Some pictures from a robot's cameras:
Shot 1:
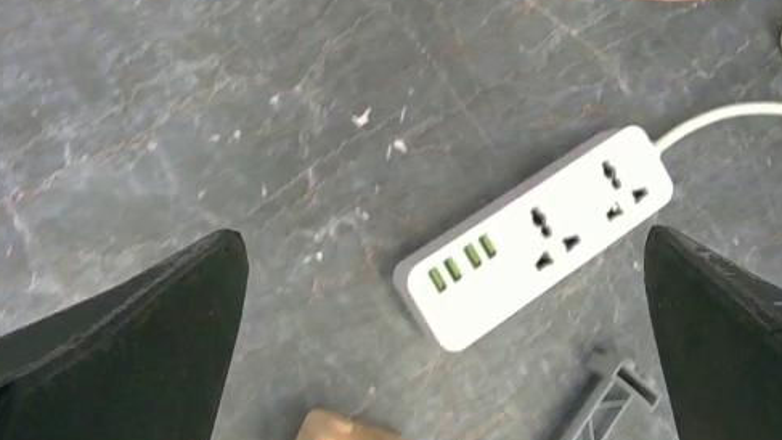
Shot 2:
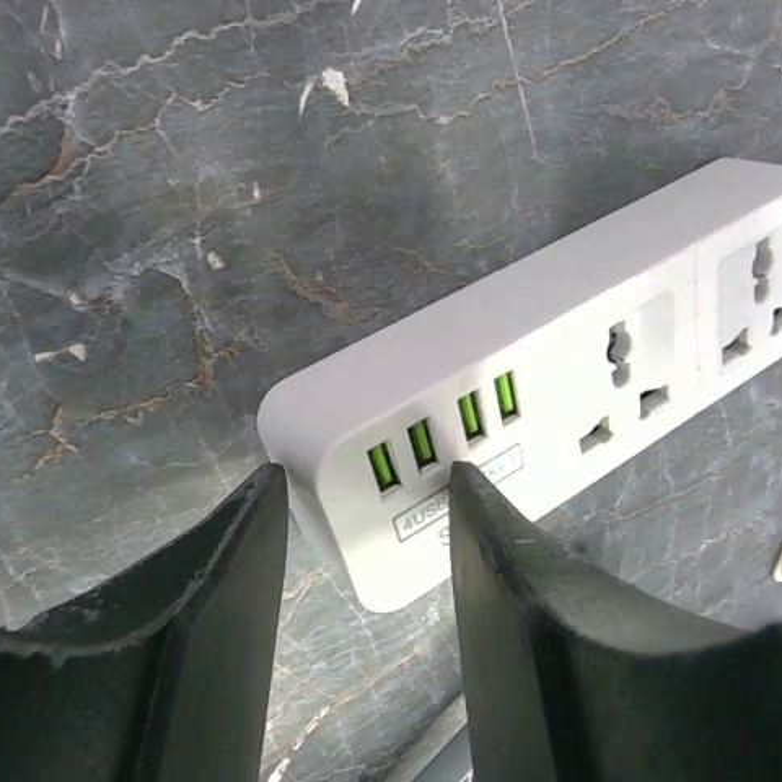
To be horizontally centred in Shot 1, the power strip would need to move left.
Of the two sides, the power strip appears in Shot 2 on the right.
